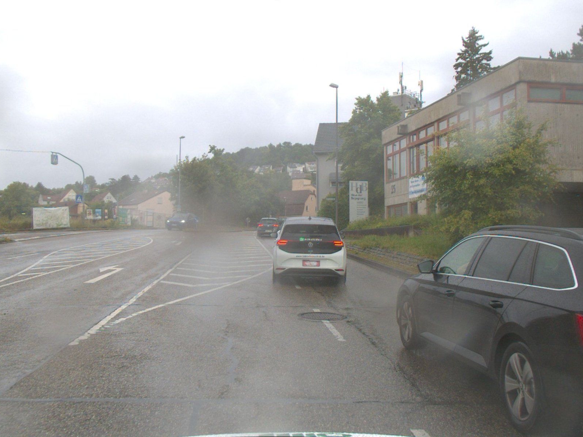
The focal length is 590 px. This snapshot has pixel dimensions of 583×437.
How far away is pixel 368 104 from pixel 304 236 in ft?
104

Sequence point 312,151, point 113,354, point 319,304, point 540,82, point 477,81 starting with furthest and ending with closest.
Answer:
1. point 312,151
2. point 477,81
3. point 540,82
4. point 319,304
5. point 113,354

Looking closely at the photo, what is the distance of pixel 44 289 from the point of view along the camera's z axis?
12.2 m

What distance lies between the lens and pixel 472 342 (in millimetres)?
5527

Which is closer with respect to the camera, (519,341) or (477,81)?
(519,341)

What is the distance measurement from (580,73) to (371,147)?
58.3 feet

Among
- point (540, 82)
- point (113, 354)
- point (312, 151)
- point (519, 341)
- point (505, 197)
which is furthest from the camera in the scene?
point (312, 151)

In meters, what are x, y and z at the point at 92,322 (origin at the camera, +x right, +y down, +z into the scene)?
(-2.91, 1.45, 8.52)

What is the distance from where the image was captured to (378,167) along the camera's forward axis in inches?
1749

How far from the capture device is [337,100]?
41.3 m

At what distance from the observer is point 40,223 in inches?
1994

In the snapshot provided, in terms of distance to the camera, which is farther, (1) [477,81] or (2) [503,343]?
(1) [477,81]

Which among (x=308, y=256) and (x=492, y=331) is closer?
(x=492, y=331)

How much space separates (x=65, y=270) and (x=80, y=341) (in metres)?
10.1

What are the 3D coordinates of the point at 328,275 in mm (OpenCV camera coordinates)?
(828, 1218, 13207)

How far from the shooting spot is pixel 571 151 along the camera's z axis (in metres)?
25.2

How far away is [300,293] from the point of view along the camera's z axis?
38.3 ft

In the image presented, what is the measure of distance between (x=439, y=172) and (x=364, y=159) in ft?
102

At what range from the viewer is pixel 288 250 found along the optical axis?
13241 mm

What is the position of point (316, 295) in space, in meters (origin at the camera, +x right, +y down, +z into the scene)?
(0.53, 1.56, 12.48)

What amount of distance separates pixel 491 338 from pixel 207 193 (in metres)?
65.3

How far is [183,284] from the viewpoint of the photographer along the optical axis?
42.7 ft

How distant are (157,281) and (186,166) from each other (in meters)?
56.9
